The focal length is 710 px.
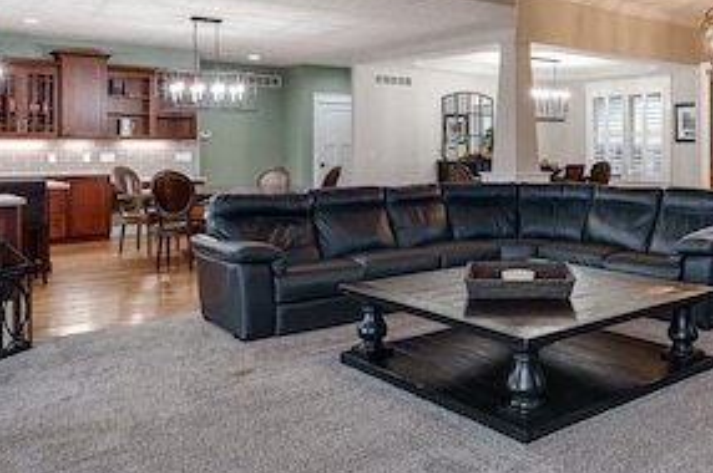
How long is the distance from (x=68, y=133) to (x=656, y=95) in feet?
29.2

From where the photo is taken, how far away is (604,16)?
835cm

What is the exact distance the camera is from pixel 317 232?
5.67 metres

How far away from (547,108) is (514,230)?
693cm

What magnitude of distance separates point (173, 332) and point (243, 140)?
738 cm

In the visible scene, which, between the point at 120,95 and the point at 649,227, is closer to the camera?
the point at 649,227

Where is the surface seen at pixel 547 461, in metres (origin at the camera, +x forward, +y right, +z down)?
(2.81, 0.75, 0.86)

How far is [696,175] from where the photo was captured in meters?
10.1

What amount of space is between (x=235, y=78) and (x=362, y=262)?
14.3ft

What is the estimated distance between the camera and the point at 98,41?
10257mm

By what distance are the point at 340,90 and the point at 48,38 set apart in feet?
14.4

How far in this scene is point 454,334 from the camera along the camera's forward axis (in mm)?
4428

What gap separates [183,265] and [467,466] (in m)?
5.45

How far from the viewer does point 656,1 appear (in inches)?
319

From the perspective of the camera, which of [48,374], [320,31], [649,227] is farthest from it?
[320,31]

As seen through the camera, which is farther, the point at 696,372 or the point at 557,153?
the point at 557,153

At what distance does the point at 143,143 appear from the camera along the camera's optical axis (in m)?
10.9

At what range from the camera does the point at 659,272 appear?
4.78 metres

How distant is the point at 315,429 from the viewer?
131 inches

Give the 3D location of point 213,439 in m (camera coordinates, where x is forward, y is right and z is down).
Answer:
(3.31, -0.56, 0.83)

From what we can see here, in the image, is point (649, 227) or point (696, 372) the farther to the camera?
point (649, 227)

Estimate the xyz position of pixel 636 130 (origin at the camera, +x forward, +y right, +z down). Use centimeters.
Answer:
(1170, 490, -183)

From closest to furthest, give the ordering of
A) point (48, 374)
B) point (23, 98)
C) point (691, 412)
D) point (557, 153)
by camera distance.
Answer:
point (691, 412)
point (48, 374)
point (23, 98)
point (557, 153)
